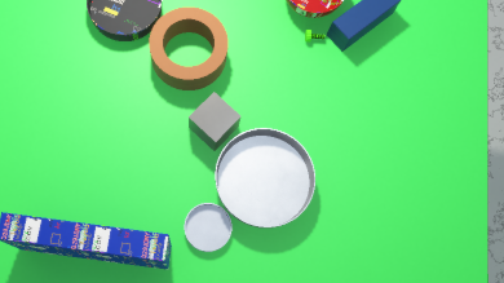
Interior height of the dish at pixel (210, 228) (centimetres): 0.9 cm
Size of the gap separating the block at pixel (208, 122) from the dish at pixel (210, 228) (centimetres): 7.7 cm
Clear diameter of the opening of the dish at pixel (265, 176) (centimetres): 13.5 cm
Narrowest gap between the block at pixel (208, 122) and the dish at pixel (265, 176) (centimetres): 1.0 cm
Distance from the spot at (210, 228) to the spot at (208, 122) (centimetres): 14.7 cm
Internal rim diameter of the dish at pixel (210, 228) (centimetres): 6.3 cm
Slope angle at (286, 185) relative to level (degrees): 0 degrees
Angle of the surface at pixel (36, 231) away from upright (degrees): 90 degrees
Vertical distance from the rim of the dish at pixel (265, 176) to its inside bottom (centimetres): 2.6 cm
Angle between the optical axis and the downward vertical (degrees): 16 degrees
